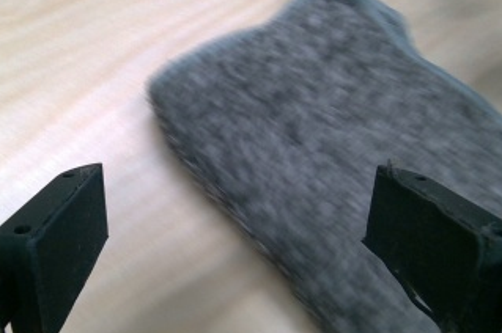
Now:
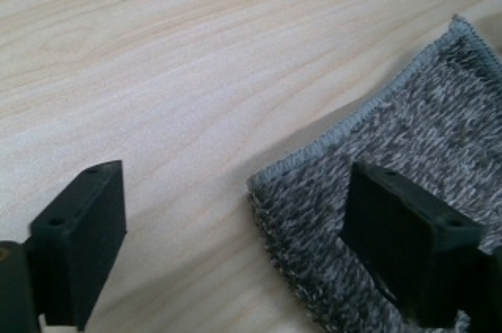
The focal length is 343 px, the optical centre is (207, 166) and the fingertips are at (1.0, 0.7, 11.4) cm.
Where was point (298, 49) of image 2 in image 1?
[200, 1]
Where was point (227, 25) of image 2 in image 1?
out of view
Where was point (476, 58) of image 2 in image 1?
out of view
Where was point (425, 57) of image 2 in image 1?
out of view
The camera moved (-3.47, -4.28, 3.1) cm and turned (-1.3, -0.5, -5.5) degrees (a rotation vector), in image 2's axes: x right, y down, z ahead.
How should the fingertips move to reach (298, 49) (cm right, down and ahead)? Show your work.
Same point in image 1: (200, 1)
Lens distortion: small
Corrected for the turn = (200, 1) rotated by (1.3, 0.5, 5.5) degrees = (219, -8)
Disparity in x = 219 − 298 = -79 px
Pixels from centre = 219 − 207 = 12 px
Depth = (focal length × move right − pixels from centre × move ahead) ÷ disparity = (343 × (-3.47) − 12 × 3.1) ÷ (-79) = (-1190.21 − 37.2) ÷ (-79) = -1227.41 ÷ (-79) = 15.5 cm
Right of the camera = (x − centre x) × depth ÷ focal length = (298 − 207) × 15.5 ÷ 343 = 4.1 cm
Down from the camera = (y − centre y) × depth ÷ focal length = (49 − 166) × 15.5 ÷ 343 = -5.3 cm
Offset = (right, down, depth) − fingertips = (4.1, -5.3, 15.5) − (1.0, 0.7, 11.4) = (3.1, -6.0, 4.1) cm
Between the fingers? no
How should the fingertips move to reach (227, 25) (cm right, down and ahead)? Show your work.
Same point in image 1: out of view, so can't triangulate
Depth ≈ 15.6 cm
Right of the camera = (x − centre x) × depth ÷ focal length = (227 − 207) × 15.6 ÷ 343 = 0.9 cm
Down from the camera = (y − centre y) × depth ÷ focal length = (25 − 166) × 15.6 ÷ 343 = -6.4 cm
Offset = (right, down, depth) − fingertips = (0.9, -6.4, 15.6) − (1.0, 0.7, 11.4) = (-0.1, -7.1, 4.2) cm
Between the fingers? no
